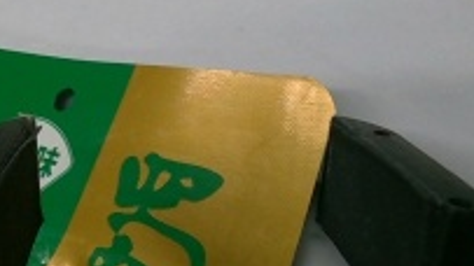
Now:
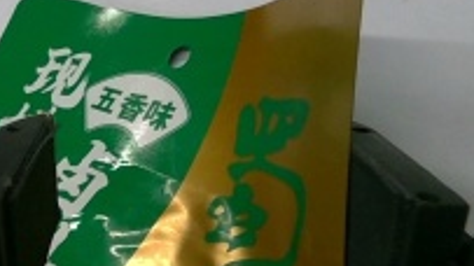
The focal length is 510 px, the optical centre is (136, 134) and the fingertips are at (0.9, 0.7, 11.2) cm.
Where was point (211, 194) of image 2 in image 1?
[91, 245]
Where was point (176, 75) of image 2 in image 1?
[60, 120]
